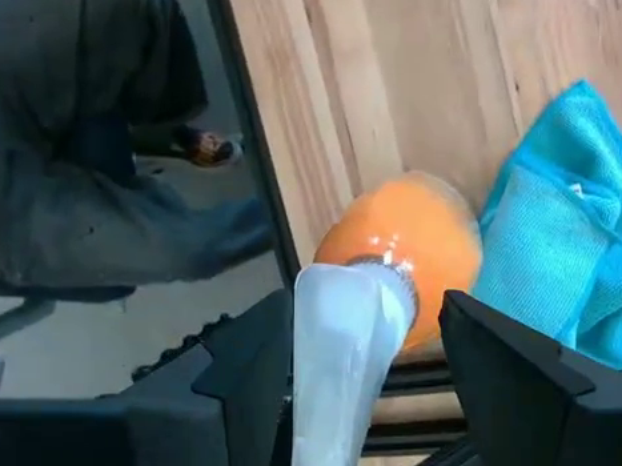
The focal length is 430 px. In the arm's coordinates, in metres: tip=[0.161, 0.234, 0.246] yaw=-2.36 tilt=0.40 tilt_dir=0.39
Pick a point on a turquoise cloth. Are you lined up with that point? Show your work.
Turquoise cloth: pixel (608, 268)
Spot straight below the gripper: (470, 198)
Error right in the image ≈ 0.093 m
Error up in the image ≈ -0.038 m
Image right, in the arm's axes = (cos(yaw), sin(yaw)) = (cos(-2.36), sin(-2.36)) = (-0.710, -0.704)
Image up, in the arm's axes = (-sin(yaw), cos(yaw)) = (0.704, -0.710)
Move = error right * image right + error up * image up = 0.093 * (-0.710, -0.704) + (-0.038) * (0.704, -0.710) = (-0.093, -0.038) m
New position = tip + move = (0.161, 0.234) + (-0.093, -0.038) = (0.068, 0.196) m
Distance to move = sqrt((-0.093)^2 + (-0.038)^2) = 0.100 m
Lined up (within 0.02 m)? 0.100 >= 0.02, so no
